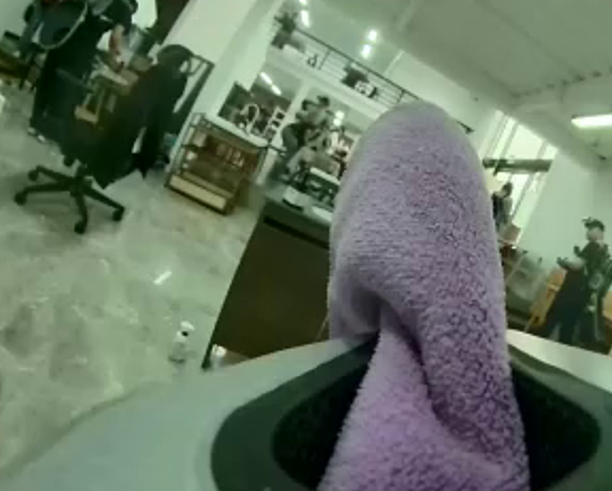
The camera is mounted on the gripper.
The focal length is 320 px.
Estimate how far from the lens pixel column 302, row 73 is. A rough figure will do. Its depth is about 5.26 m.
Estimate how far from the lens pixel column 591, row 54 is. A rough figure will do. Its depth is about 1.68 m.
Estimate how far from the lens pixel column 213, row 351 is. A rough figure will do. Its depth is about 1.51 m.
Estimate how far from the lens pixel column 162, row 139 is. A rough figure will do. Its depth is about 2.12 m.
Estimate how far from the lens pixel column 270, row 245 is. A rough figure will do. Its depth is about 1.25 m.
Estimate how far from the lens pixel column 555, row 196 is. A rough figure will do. Its depth is about 4.29 m.
